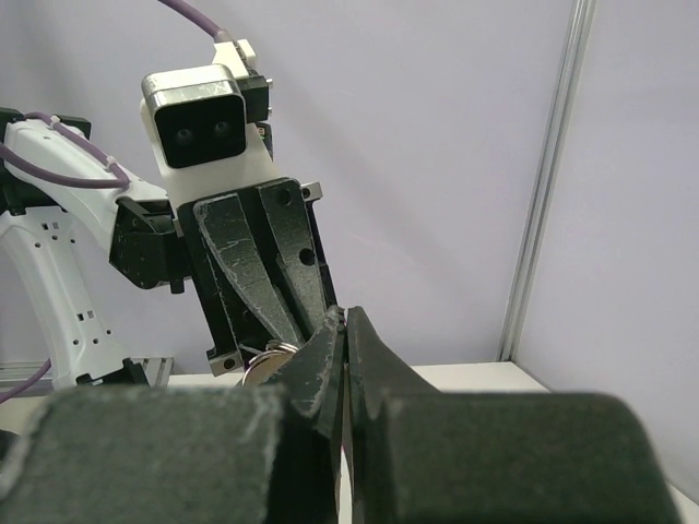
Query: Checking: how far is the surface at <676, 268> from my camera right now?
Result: 24.8 inches.
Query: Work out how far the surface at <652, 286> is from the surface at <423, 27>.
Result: 22.8 inches.
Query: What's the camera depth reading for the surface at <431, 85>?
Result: 30.8 inches.
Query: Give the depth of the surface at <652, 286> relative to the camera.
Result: 26.1 inches.
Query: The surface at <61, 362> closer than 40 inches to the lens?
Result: Yes.
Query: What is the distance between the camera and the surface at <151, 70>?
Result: 25.9 inches.
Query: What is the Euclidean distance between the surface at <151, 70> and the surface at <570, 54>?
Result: 30.0 inches.
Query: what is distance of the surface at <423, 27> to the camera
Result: 29.5 inches.
